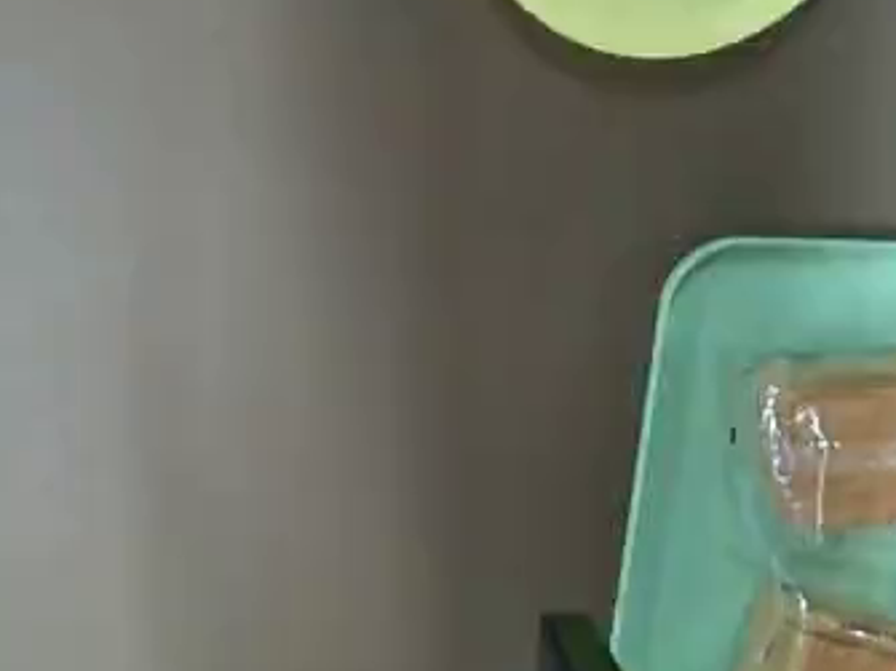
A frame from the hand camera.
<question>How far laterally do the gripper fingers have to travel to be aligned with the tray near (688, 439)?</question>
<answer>Just about 19.9 cm to the right.</answer>
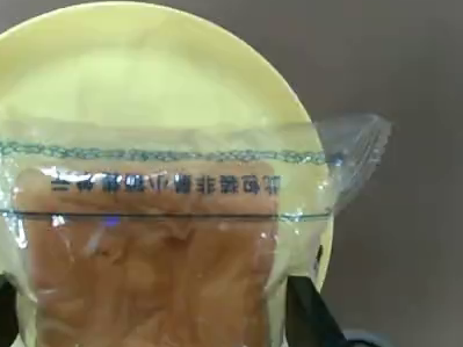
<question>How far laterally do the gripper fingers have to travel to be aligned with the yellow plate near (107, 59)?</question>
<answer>Just about 2.5 cm to the left.</answer>
